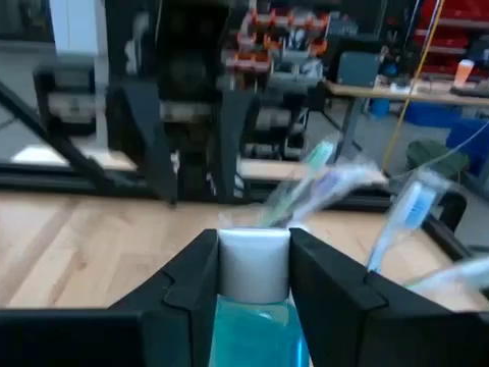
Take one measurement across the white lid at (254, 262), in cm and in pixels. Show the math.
Real size ≈ 2.1 cm
Edge pixels: (254, 228), (254, 303)
Size in the image = 303 - 228 = 75 px
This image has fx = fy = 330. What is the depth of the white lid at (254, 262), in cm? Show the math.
Depth = focal length * real size / size in the image = 330 * 2.1 / 75 = 9.2 cm
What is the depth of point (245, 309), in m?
0.098
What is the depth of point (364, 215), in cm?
53.9
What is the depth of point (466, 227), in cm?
217.0
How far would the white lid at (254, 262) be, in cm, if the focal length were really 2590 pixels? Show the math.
Depth = focal length * real size / size in the image = 2590 * 2.1 / 75 = 72.5 cm
